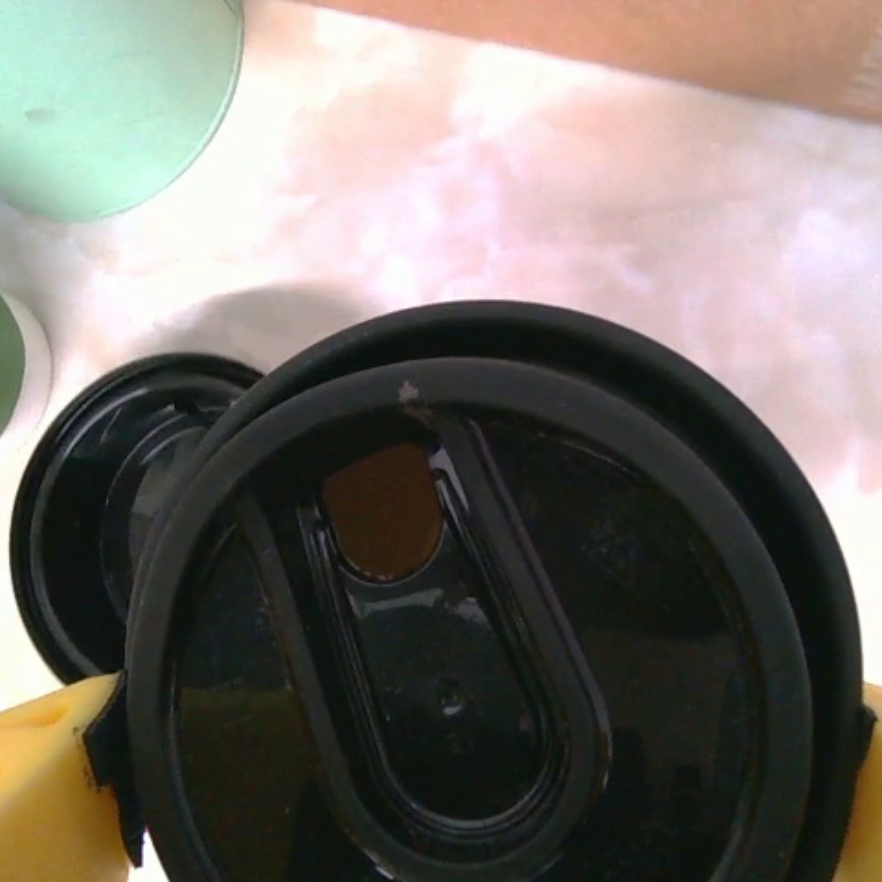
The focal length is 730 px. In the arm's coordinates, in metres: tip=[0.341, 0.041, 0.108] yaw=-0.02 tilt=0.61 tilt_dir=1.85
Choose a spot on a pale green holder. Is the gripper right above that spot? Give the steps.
Pale green holder: pixel (74, 105)
Spot straight below the gripper: (473, 721)
Offset right in the picture ~ -0.113 m
Offset up in the picture ~ 0.134 m
Picture right, in the arm's axes = (cos(yaw), sin(yaw)) = (cos(-0.02), sin(-0.02)) = (1.000, -0.020)
Picture up, in the arm's axes = (-sin(yaw), cos(yaw)) = (0.020, 1.000)
Move = offset right * picture right + offset up * picture up = -0.113 * (1.000, -0.020) + 0.134 * (0.020, 1.000) = (-0.110, 0.136) m
Target = tip + move = (0.341, 0.041) + (-0.110, 0.136) = (0.231, 0.177) m
Length of the move = sqrt((-0.110)**2 + 0.136**2) = 0.175 m
Lined up (within 0.02 m)? 0.175 >= 0.02, so no
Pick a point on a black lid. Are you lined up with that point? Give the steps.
Black lid: pixel (103, 467)
Spot straight below the gripper: (473, 721)
Offset right in the picture ~ -0.112 m
Offset up in the picture ~ 0.043 m
Picture right, in the arm's axes = (cos(yaw), sin(yaw)) = (cos(-0.02), sin(-0.02)) = (1.000, -0.020)
Picture up, in the arm's axes = (-sin(yaw), cos(yaw)) = (0.020, 1.000)
Move = offset right * picture right + offset up * picture up = -0.112 * (1.000, -0.020) + 0.043 * (0.020, 1.000) = (-0.111, 0.045) m
Target = tip + move = (0.341, 0.041) + (-0.111, 0.045) = (0.230, 0.086) m
Length of the move = sqrt((-0.111)**2 + 0.045**2) = 0.120 m
Lined up (within 0.02 m)? 0.120 >= 0.02, so no
